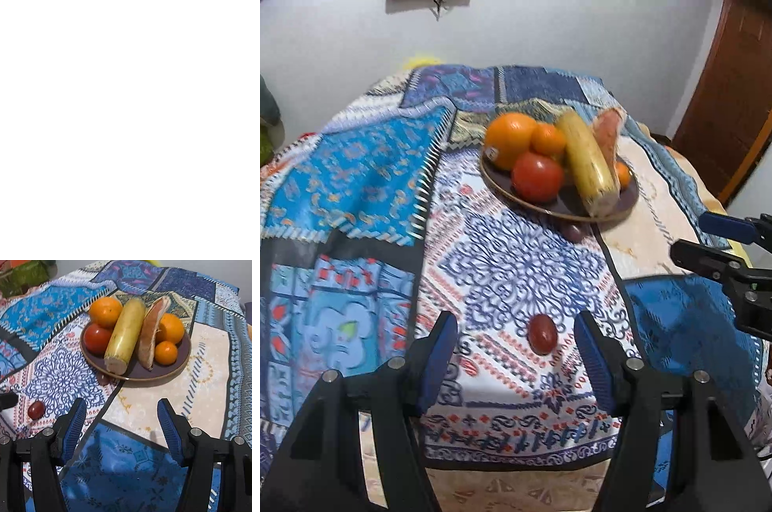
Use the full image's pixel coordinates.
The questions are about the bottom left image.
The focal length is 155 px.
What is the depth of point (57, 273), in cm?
135.8
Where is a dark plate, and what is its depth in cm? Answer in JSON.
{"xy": [178, 363], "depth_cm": 22.4}
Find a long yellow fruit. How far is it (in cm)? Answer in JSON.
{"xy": [125, 335], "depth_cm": 19.4}
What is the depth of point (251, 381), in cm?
21.2
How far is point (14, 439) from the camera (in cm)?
15.5
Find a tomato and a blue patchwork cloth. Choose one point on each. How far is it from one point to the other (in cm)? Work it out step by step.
Tomato: pixel (98, 338), depth ≈ 22.2 cm
Blue patchwork cloth: pixel (65, 379), depth ≈ 22.7 cm
Difference across the image ≈ 7.9 cm
Depth difference = 22.7 - 22.2 = 0.5 cm
Total distance = √(difference across the image² + depth difference²) = √(7.9² + 0.5²) = 7.9 cm
